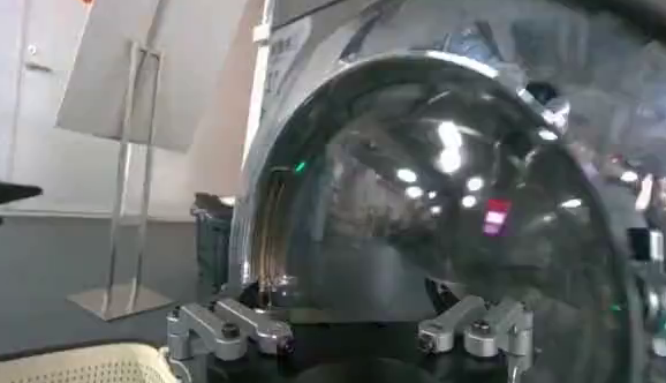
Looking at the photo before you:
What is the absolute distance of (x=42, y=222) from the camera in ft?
8.682

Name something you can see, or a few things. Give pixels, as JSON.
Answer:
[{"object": "door glass", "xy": [449, 209]}]

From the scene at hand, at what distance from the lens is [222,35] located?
5.654 feet

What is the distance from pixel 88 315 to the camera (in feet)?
4.454

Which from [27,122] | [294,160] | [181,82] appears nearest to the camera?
[294,160]

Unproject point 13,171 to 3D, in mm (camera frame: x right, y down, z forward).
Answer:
(-2338, -148, 2724)

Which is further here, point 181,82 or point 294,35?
point 181,82

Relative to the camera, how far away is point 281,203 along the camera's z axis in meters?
0.528

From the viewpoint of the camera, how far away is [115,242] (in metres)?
1.458

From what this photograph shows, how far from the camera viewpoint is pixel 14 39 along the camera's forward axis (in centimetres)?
263.8

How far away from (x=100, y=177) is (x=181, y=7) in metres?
2.085

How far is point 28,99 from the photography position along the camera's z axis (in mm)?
2721

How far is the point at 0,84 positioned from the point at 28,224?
3.314 ft

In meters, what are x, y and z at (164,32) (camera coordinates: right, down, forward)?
(-0.667, -0.624, 1.495)

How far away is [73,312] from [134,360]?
774 millimetres

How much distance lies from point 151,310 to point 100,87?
872 mm

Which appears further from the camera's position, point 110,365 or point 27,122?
point 27,122

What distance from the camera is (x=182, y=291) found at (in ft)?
5.742
